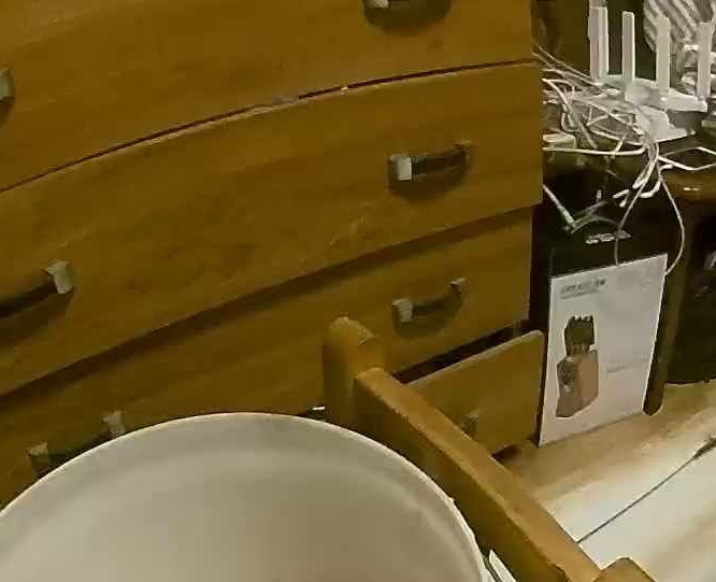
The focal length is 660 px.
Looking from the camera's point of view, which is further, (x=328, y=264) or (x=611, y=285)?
(x=611, y=285)

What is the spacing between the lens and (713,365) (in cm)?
112.3

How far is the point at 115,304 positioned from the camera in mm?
597

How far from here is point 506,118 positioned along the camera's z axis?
2.471 feet

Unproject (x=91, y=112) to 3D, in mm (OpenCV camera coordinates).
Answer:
(-221, -165, 528)

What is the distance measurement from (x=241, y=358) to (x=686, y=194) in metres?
0.676

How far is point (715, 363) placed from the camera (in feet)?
3.680

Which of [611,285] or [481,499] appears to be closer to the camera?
[481,499]

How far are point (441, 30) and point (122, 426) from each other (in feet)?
1.771

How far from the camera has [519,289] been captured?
88.8cm

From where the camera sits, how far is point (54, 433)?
615 mm

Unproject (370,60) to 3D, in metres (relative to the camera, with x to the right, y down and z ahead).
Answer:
(0.016, -0.237, 0.648)

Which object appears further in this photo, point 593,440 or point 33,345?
point 593,440

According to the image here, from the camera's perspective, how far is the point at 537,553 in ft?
0.837

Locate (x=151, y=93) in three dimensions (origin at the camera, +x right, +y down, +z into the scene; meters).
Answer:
(-0.175, -0.182, 0.549)

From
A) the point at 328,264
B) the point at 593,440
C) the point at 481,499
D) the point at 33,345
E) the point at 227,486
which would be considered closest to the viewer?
the point at 481,499

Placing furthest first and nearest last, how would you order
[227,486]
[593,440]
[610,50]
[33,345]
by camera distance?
1. [610,50]
2. [593,440]
3. [33,345]
4. [227,486]

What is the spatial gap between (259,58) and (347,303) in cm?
29.4

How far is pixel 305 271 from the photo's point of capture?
0.695 metres

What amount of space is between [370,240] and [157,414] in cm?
29.6

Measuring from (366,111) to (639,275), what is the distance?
0.510 meters

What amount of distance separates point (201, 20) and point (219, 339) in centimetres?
32.5

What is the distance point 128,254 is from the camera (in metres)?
0.587
